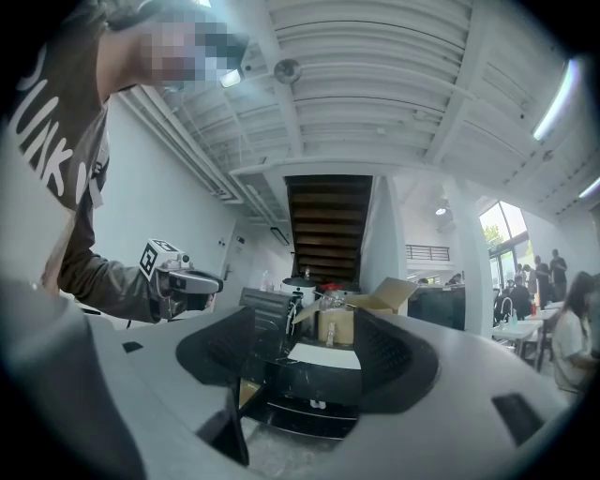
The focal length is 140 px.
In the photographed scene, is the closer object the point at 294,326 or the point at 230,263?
the point at 294,326

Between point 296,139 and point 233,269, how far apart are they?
2.722 m

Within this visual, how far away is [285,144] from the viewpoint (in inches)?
64.06

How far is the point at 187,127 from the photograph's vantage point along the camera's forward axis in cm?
126.2

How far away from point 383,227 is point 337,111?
57.84 inches

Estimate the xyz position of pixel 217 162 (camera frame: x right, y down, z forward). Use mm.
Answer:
(-1322, -1207, 1887)

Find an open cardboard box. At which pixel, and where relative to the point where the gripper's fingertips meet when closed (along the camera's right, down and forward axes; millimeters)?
(339,326), offset (292, 593, 830)

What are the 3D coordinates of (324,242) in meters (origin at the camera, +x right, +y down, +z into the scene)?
(0.435, 0.055, 2.590)

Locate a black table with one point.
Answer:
(313, 380)

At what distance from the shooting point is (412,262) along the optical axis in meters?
5.960

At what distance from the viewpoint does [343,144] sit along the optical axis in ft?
5.008

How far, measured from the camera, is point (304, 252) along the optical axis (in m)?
2.818

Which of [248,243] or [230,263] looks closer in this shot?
[230,263]

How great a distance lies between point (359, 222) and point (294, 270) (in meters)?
1.708

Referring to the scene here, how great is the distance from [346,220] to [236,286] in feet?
8.820

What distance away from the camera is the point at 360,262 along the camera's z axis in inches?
112.40

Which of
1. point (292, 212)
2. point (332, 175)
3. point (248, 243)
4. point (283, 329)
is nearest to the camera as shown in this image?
point (283, 329)

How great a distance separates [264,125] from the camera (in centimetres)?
137.5

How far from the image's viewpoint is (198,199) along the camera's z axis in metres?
1.950
